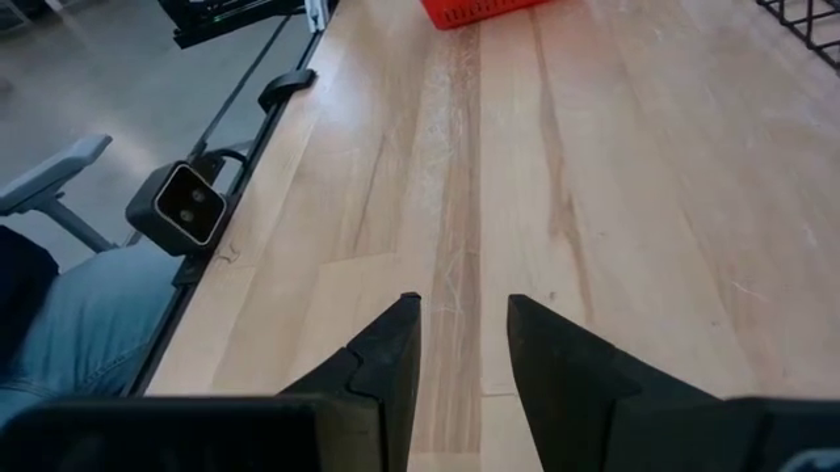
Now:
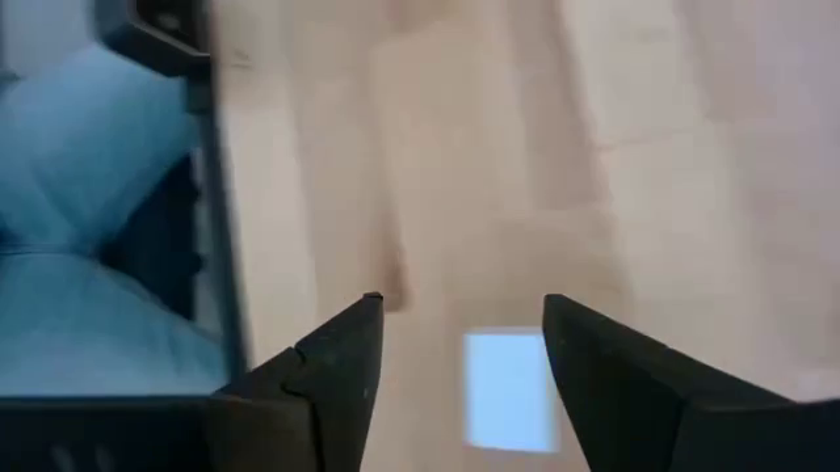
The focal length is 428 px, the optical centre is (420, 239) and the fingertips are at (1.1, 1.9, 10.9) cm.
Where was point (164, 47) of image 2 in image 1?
[175, 233]
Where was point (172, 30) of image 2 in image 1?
[184, 222]
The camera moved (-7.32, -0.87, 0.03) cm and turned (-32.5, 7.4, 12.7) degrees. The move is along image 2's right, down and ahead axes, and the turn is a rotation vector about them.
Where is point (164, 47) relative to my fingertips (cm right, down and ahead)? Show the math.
Match in image 1: (175, 233)
Lens distortion: small
Corrected for the turn = (175, 233) rotated by (32.5, -7.4, -12.7) degrees = (22, 29)
Parallax in x = 22 - 164 = -142 px
Pixels from centre = 22 - 420 = -398 px
Depth = (focal length * move right - pixels from centre * move ahead) / parallax = (428 * (-7.32) - (-398) * 0.03) / (-142) = (-3132.96 - (-11.94)) / (-142) = -3121.02 / (-142) = 22.0 cm
Right of the camera ≈ -13.3 cm
Down from the camera ≈ -10.0 cm
From the fingertips = (right, down, depth) - fingertips = (-13.3, -10.0, 22.0) - (1.1, 1.9, 10.9) = (-14.4, -11.9, 11.1) cm
Between the fingers? no
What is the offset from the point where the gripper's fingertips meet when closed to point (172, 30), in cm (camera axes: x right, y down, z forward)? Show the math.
Match in image 1: (184, 222)
Lens distortion: small
Corrected for the turn = (184, 222) rotated by (32.5, -7.4, -12.7) degrees = (24, 11)
Parallax in x = 24 - 172 = -148 px
Pixels from centre = 24 - 420 = -396 px
Depth = (focal length * move right - pixels from centre * move ahead) / parallax = (428 * (-7.32) - (-396) * 0.03) / (-148) = (-3132.96 - (-11.88)) / (-148) = -3121.08 / (-148) = 21.1 cm
Right of the camera ≈ -12.4 cm
Down from the camera ≈ -10.4 cm
From the fingertips = (right, down, depth) - fingertips = (-12.4, -10.4, 21.1) - (1.1, 1.9, 10.9) = (-13.5, -12.3, 10.2) cm
Between the fingers? no
